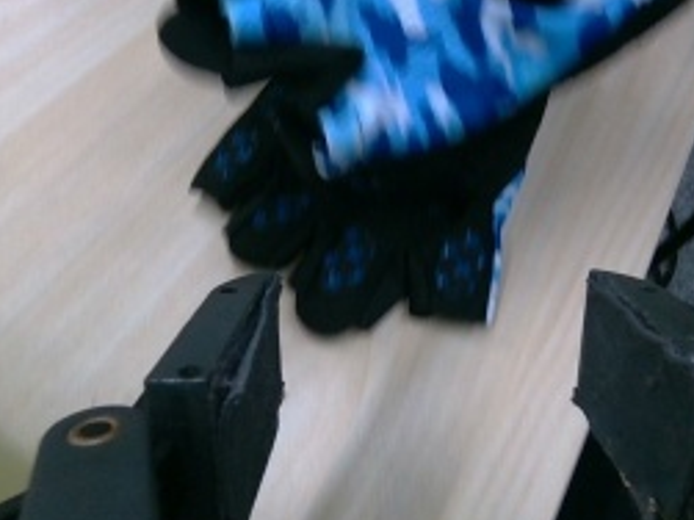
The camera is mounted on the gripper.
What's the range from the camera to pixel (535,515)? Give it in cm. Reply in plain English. It's about 12.6 cm away.
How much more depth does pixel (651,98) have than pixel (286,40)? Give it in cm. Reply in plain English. I'd say 8.7 cm.
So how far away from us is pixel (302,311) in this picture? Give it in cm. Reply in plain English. Roughly 15.2 cm.
